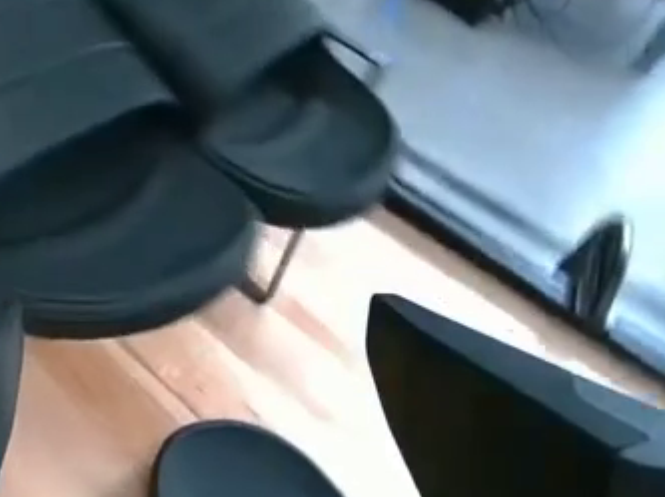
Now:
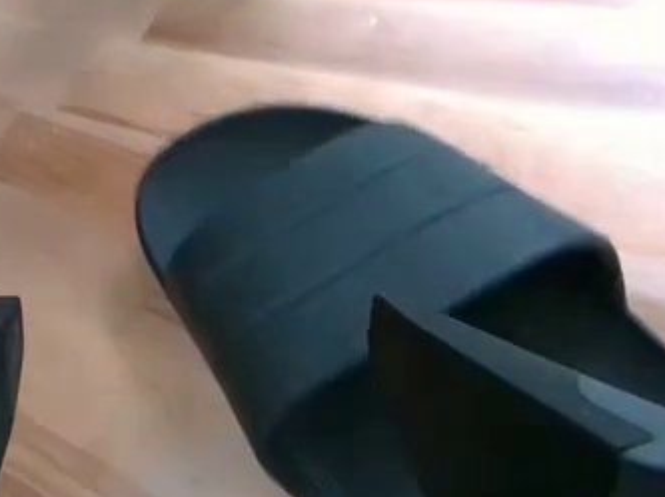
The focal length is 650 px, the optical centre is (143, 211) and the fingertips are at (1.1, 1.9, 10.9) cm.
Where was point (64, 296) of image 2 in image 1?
[50, 485]
